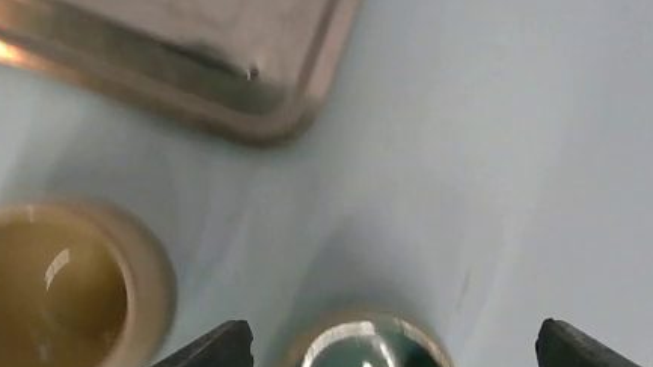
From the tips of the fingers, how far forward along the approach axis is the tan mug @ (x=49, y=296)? About 101 mm.
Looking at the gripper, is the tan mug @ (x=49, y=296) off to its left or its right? Left.
